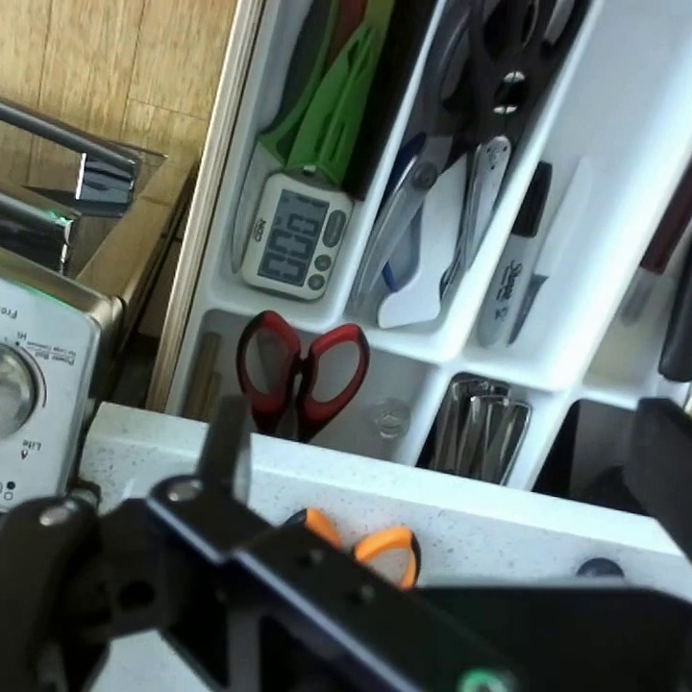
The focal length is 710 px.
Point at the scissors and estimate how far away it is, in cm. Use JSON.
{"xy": [266, 333], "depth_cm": 49.9}
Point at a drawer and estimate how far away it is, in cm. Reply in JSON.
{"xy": [655, 54], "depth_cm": 46.9}
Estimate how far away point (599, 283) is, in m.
0.522
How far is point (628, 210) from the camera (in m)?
0.500
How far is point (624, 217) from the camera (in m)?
0.503
